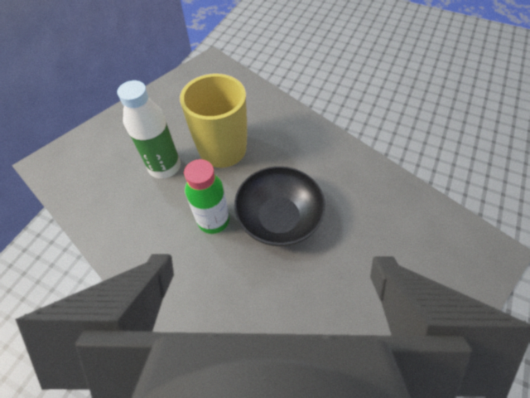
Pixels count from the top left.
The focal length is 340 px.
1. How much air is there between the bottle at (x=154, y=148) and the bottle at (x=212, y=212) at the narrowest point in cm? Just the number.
7.4
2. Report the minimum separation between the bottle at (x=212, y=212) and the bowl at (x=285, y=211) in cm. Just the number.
0.9
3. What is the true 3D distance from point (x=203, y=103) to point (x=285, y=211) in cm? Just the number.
18.7
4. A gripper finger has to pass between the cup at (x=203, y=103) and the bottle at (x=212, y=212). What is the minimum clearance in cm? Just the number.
5.8
